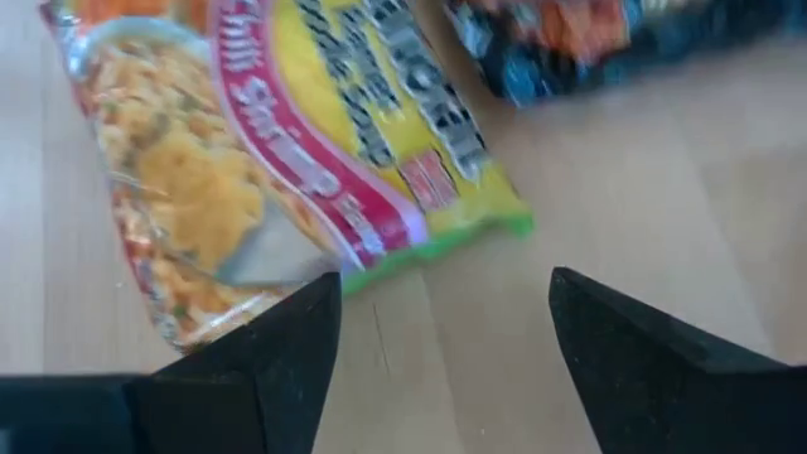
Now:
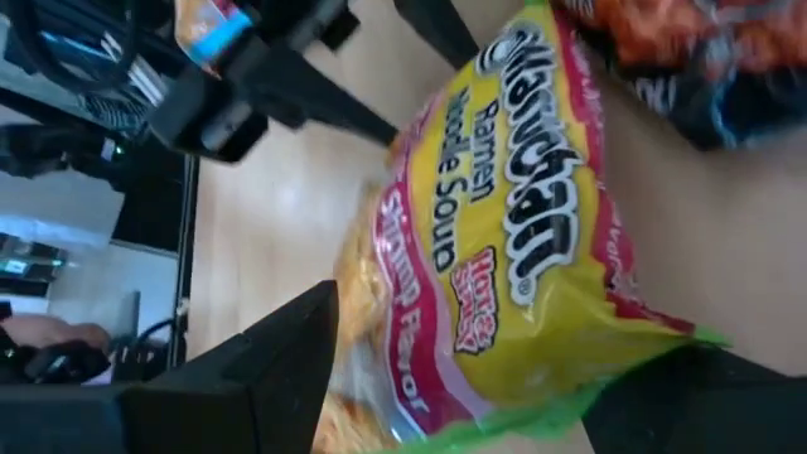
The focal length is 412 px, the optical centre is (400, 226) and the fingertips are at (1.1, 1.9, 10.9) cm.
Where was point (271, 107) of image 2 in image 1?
out of view
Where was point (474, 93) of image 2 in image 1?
out of view
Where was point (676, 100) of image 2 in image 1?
[489, 48]
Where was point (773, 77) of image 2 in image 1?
[548, 56]
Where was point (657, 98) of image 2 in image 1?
[475, 41]
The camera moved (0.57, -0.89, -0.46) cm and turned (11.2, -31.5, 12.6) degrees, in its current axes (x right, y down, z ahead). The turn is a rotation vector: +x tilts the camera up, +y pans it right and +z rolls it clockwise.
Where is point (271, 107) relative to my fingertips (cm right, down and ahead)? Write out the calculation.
Match in image 1: out of view, so can't triangulate
Depth ≈ 18.3 cm
Right of the camera = (x − centre x) × depth ÷ focal length = (271 − 400) × 18.3 ÷ 412 = -5.7 cm
Down from the camera = (y − centre y) × depth ÷ focal length = (107 − 226) × 18.3 ÷ 412 = -5.3 cm
Offset = (right, down, depth) − fingertips = (-5.7, -5.3, 18.3) − (1.1, 1.9, 10.9) = (-6.8, -7.2, 7.4) cm
Is that point where the fingertips would close? no
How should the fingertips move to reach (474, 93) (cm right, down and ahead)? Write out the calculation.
Match in image 1: out of view, so can't triangulate
Depth ≈ 11.4 cm
Right of the camera = (x − centre x) × depth ÷ focal length = (474 − 400) × 11.4 ÷ 412 = 2.0 cm
Down from the camera = (y − centre y) × depth ÷ focal length = (93 − 226) × 11.4 ÷ 412 = -3.7 cm
Offset = (right, down, depth) − fingertips = (2.0, -3.7, 11.4) − (1.1, 1.9, 10.9) = (0.9, -5.6, 0.5) cm
Is that point where the fingertips would close? no
